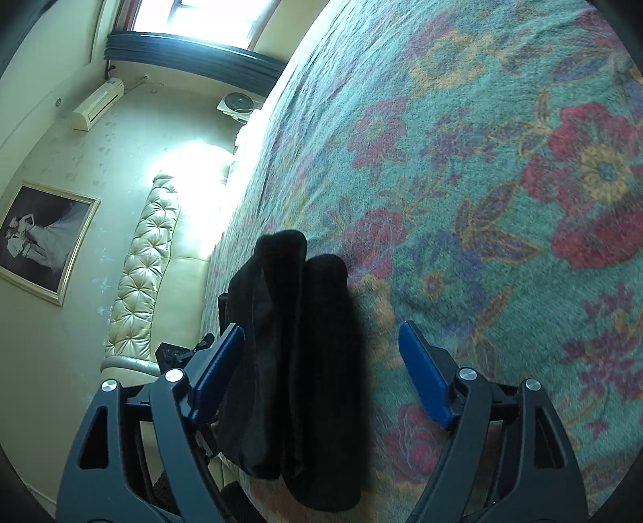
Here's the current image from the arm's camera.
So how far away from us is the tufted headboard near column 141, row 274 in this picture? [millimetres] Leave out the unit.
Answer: 1166
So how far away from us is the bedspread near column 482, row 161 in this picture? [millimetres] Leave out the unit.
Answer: 97
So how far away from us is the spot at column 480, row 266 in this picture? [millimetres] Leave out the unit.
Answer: 93
